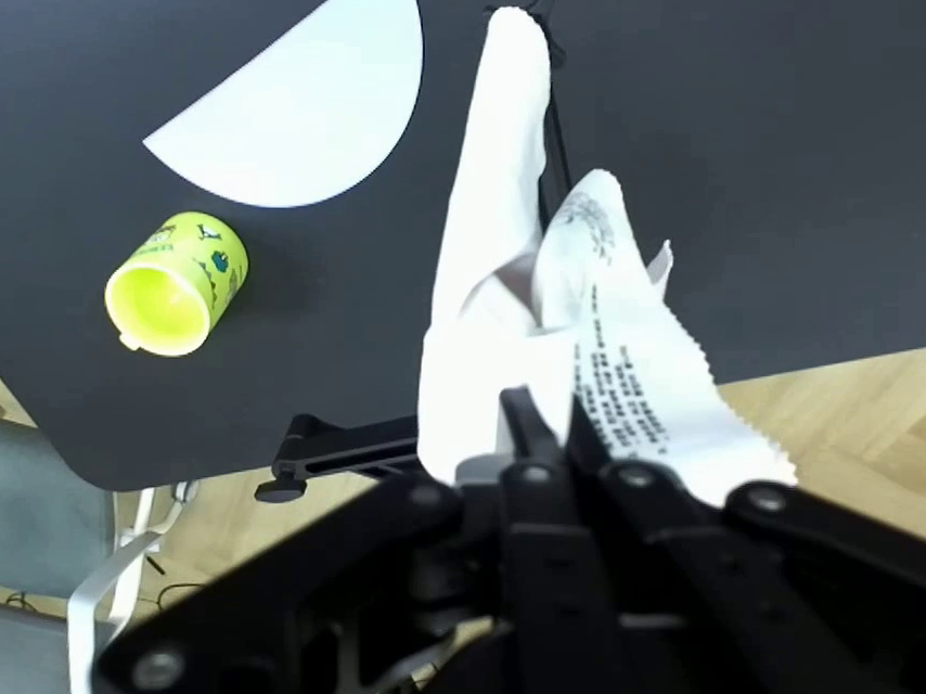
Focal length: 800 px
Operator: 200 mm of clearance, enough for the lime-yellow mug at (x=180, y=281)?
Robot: yes
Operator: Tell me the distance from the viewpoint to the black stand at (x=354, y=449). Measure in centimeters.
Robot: ~55.1 cm
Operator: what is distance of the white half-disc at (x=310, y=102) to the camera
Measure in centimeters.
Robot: ~60.8 cm
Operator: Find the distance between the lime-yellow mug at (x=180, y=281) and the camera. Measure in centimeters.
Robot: ~61.7 cm
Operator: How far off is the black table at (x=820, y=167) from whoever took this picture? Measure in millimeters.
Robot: ~570 mm
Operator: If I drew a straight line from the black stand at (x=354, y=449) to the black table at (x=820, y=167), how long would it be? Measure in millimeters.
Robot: ~388 mm
